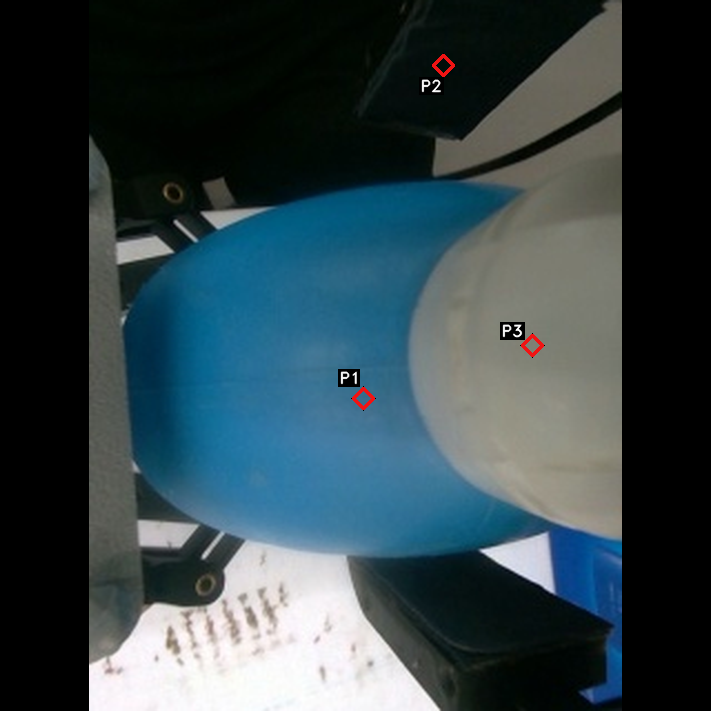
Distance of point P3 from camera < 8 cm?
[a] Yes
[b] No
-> [a] Yes
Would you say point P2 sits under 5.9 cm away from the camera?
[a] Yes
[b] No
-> [b] No
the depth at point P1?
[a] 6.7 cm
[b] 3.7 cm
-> [a] 6.7 cm
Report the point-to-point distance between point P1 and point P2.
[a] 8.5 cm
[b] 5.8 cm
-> [b] 5.8 cm
